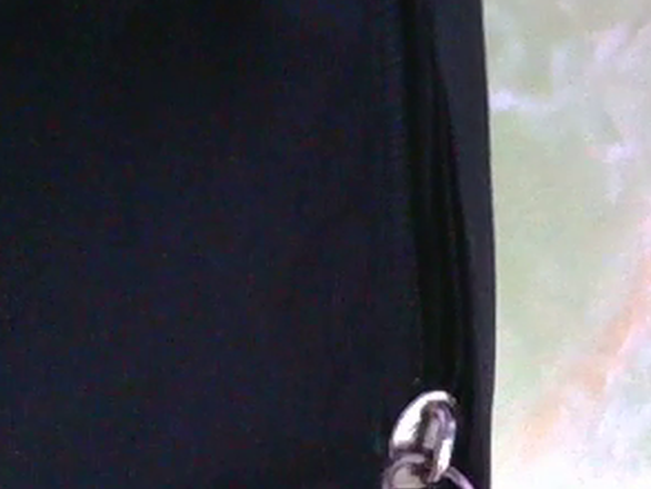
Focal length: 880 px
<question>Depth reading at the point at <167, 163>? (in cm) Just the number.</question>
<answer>18.6</answer>
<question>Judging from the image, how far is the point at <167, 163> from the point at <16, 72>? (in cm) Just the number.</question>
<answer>3.2</answer>
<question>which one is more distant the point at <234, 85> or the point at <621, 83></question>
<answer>point at <621, 83></answer>
